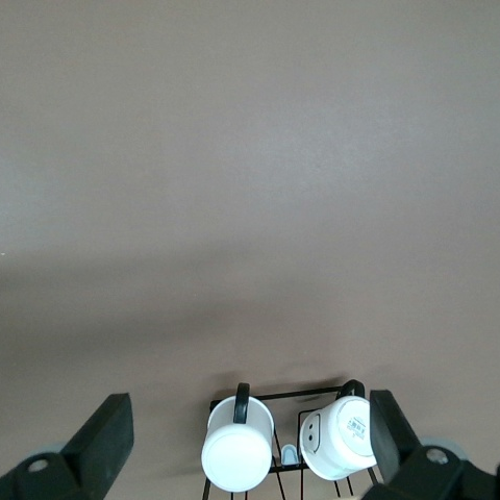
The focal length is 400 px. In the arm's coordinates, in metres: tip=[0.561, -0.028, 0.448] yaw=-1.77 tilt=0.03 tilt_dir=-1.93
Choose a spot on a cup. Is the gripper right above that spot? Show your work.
Cup: pixel (240, 427)
Going straight down, the gripper lands at: (260, 255)
Offset right in the image ≈ -0.028 m
Offset up in the image ≈ -0.192 m
Image right, in the arm's axes = (cos(yaw), sin(yaw)) = (cos(-1.77), sin(-1.77)) = (-0.198, -0.980)
Image up, in the arm's axes = (-sin(yaw), cos(yaw)) = (0.980, -0.198)
Move = offset right × image right + offset up × image up = -0.028 × (-0.198, -0.980) + (-0.192) × (0.980, -0.198) = (-0.183, 0.065) m
Goal = tip + move = (0.561, -0.028) + (-0.183, 0.065) = (0.378, 0.037) m
Length of the move = √((-0.183)² + 0.065²) = 0.194 m
Lined up (within 0.02 m)? 0.194 ≥ 0.02, so no
